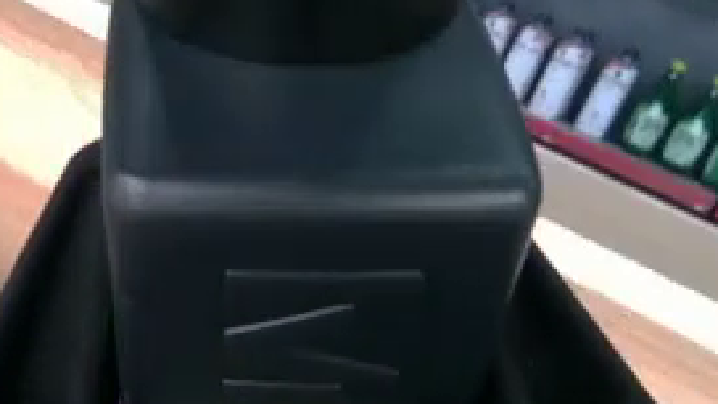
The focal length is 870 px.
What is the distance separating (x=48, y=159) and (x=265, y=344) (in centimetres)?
51.2

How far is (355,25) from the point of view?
75 mm

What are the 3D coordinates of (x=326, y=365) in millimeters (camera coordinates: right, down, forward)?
(-3, 15, 81)

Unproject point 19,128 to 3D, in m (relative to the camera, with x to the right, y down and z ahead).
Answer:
(-0.229, -0.050, 0.552)

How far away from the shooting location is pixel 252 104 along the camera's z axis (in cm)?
7.4

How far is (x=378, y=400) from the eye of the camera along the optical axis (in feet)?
0.280

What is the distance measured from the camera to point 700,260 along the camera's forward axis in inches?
14.99

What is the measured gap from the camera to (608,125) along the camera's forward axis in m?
1.874

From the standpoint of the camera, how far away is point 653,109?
5.906 ft

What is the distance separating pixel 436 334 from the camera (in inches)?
3.19

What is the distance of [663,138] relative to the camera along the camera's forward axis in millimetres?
1812

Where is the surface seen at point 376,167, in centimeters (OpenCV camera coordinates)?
(0.1, -0.3, 7.2)

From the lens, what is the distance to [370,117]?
0.075 meters
